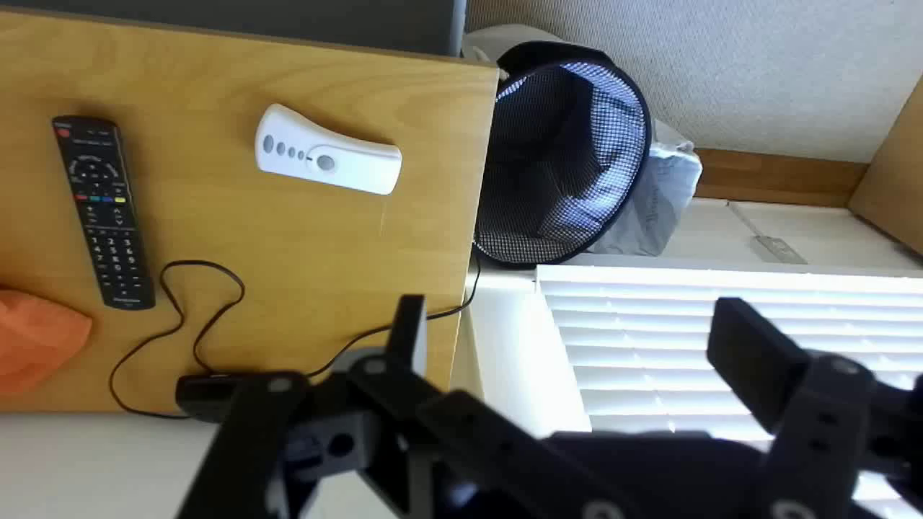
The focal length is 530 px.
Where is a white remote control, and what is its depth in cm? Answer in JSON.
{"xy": [328, 150], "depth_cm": 47.7}
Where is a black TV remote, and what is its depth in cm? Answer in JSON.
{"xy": [103, 213], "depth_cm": 50.0}
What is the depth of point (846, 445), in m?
0.085
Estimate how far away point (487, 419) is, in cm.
9.1
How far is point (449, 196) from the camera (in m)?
0.552
